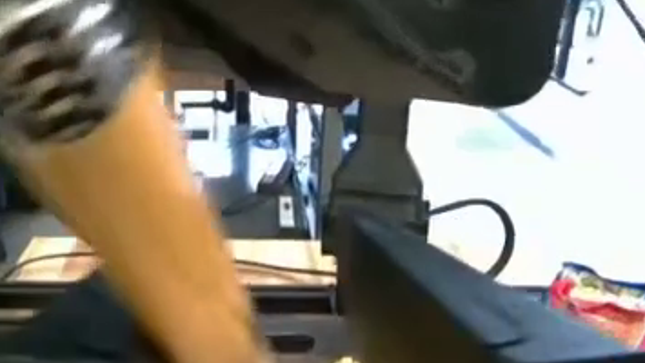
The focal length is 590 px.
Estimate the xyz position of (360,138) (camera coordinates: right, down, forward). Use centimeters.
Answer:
(2.8, -3.3, 46.6)

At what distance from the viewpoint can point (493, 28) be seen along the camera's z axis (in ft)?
0.246

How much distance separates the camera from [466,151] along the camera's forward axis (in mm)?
3217

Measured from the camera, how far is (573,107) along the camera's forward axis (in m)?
3.957

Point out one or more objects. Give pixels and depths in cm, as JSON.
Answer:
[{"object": "tan wooden handle", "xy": [158, 242], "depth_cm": 5.3}]

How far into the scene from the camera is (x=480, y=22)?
0.246 ft

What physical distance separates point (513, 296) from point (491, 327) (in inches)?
0.40

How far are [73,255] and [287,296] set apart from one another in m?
0.246

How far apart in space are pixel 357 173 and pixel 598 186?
2730 millimetres

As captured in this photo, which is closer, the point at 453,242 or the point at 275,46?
the point at 275,46

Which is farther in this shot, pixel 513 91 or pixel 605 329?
pixel 605 329

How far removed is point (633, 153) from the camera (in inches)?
129.21

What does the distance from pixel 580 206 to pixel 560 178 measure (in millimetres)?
276

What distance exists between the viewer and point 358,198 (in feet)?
1.512

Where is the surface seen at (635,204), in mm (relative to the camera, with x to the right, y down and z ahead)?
(1295, 87, 2753)

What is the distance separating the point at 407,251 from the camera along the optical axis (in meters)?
0.092

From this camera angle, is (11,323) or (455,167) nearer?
(11,323)

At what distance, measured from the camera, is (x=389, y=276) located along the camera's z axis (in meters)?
0.090
